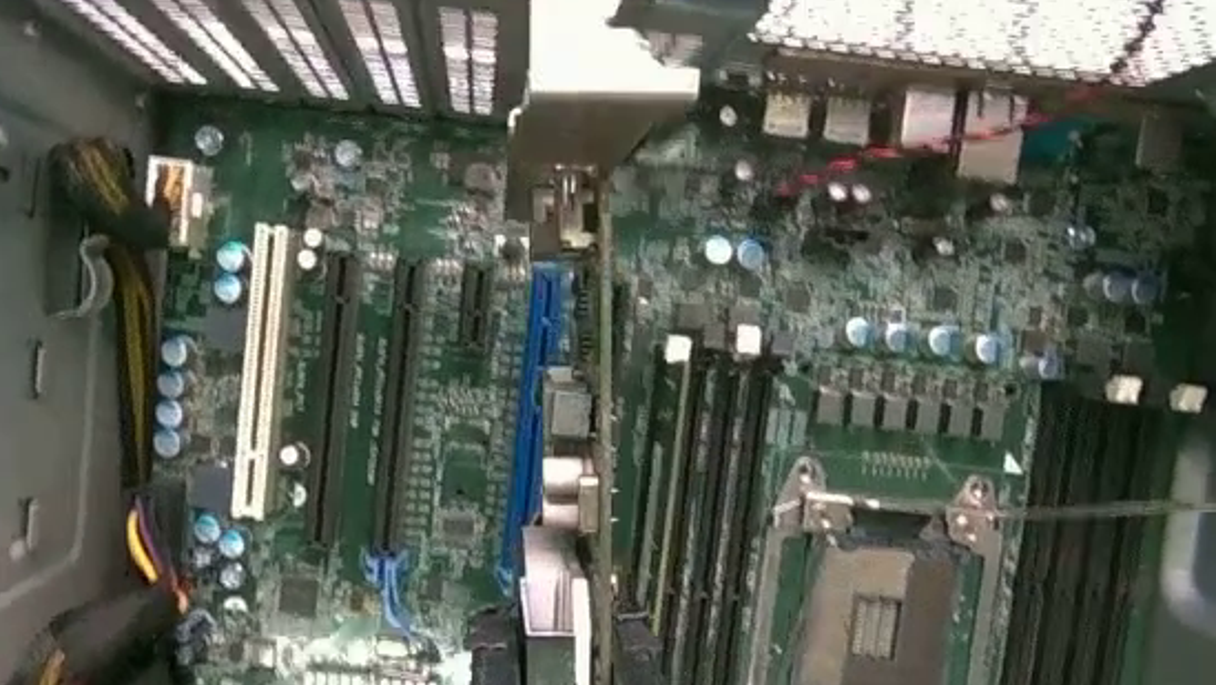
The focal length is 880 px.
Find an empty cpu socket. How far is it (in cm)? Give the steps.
Pixel: (884, 604)
Edges: (764, 594), (1000, 615)
Size in pixels = √((1000 - 764)² + (615 - 594)²) = 237 px
True size ≈ 7.8 cm
Distance from the camera = focal length · true size / size in pixels = 880 · 7.8 / 237 = 29.0 cm
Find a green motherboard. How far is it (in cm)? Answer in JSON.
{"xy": [441, 415], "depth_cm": 26.8}
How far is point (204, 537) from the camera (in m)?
0.262
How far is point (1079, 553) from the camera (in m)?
0.277
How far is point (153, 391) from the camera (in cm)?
26.1
